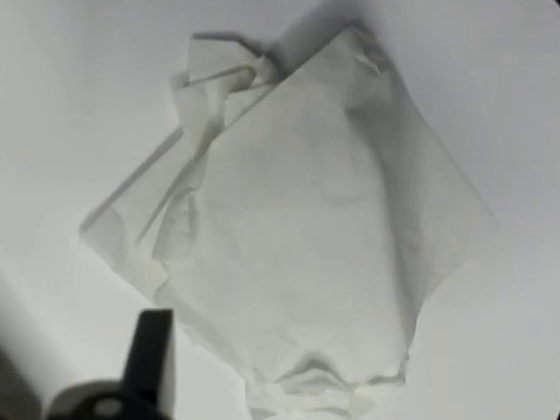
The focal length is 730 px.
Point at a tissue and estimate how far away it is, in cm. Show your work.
Location: (294, 213)
Edge pixels: (174, 79), (414, 331)
Apparent size = √((414 − 174)² + (331 − 79)²) = 348 px
Real size ≈ 14.3 cm
Depth = focal length × real size / apparent size = 730 × 14.3 / 348 = 30.0 cm
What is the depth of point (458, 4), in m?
0.274
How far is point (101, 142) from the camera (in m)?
0.266
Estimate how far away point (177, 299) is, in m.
0.290
